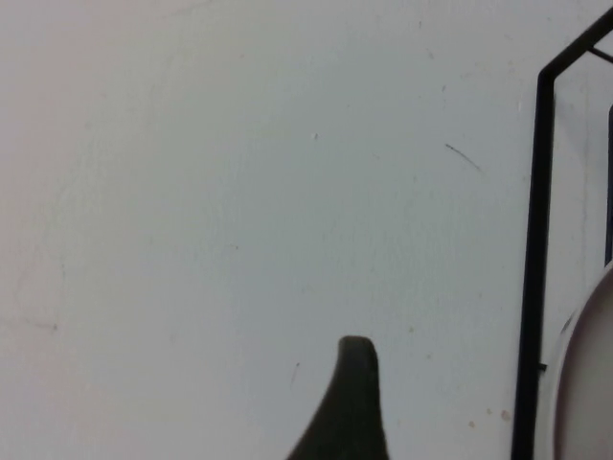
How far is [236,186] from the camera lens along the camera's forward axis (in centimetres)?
30.4

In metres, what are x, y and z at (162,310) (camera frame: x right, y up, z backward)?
(-0.066, -0.034, -0.273)

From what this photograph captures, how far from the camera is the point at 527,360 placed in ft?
1.026

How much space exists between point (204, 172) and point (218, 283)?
0.060m

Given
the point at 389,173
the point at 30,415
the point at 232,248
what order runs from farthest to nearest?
1. the point at 389,173
2. the point at 232,248
3. the point at 30,415

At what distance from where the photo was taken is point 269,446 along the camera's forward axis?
0.268 m

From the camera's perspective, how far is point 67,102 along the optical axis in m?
0.292

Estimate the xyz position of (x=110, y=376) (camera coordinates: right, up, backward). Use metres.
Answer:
(-0.085, -0.061, -0.258)

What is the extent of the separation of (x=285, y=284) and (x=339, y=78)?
132mm

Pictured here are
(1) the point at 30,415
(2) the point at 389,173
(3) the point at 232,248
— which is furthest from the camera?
(2) the point at 389,173

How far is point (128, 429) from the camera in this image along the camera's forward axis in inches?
10.00

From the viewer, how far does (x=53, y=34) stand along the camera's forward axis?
0.301m

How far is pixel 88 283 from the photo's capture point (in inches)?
10.54

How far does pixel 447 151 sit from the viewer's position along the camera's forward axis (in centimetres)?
35.4

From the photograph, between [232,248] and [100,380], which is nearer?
[100,380]

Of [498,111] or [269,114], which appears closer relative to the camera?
[269,114]

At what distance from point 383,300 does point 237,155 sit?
0.110m

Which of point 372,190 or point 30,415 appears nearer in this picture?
point 30,415

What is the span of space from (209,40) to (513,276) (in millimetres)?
221

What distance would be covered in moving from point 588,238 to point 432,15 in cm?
17.5

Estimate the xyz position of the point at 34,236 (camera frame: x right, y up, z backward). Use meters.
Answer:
(-0.123, 0.001, -0.268)

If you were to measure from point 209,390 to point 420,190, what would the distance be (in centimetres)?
16.5

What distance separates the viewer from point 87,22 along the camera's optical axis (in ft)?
1.011
